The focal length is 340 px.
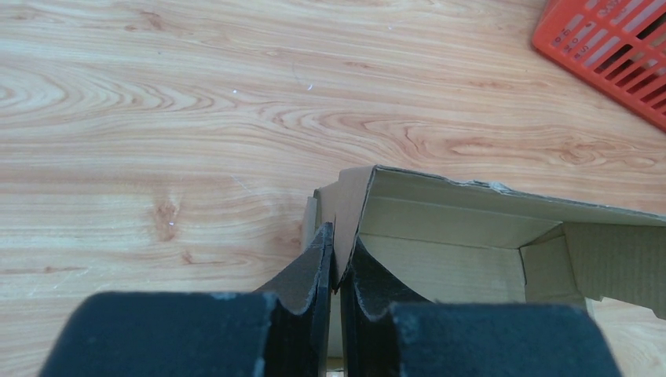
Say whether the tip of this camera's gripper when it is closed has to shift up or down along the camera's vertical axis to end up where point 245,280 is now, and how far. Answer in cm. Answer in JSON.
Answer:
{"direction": "down", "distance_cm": 4.1}

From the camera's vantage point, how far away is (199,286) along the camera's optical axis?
8.47 inches

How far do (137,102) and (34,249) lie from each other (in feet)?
0.39

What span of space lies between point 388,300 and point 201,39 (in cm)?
29.9

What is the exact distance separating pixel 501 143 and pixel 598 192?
11.0cm

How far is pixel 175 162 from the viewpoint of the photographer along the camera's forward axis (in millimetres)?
244

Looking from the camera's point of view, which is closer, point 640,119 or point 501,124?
point 501,124

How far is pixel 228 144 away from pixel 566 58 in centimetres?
38.1

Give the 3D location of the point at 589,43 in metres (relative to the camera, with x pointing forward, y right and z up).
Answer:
(0.358, 0.267, 0.158)

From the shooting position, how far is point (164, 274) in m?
0.21

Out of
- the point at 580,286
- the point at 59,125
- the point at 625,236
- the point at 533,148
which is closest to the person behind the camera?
the point at 625,236

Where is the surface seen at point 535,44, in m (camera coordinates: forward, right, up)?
(0.392, 0.229, 0.172)

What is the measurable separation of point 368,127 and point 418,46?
12.6 centimetres

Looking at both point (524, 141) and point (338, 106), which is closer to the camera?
point (338, 106)

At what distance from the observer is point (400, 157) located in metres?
0.29

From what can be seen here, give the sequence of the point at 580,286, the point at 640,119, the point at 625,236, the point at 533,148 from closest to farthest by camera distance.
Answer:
the point at 625,236 < the point at 580,286 < the point at 533,148 < the point at 640,119

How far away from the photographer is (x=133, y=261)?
0.694ft

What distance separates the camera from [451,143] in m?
0.31

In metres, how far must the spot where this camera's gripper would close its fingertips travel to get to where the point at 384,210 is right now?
0.07

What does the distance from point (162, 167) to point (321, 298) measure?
206 mm

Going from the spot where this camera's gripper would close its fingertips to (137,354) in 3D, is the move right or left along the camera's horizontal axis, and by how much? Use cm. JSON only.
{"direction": "left", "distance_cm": 1.6}

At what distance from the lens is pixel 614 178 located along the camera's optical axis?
1.138ft

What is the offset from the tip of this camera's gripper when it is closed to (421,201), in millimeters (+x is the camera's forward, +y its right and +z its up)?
(48, 49, 12)

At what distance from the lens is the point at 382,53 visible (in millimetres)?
339

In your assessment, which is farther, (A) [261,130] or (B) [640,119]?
(B) [640,119]

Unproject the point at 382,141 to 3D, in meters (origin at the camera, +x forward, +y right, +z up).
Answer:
(0.295, 0.037, 0.043)

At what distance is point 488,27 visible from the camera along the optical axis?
39.9cm
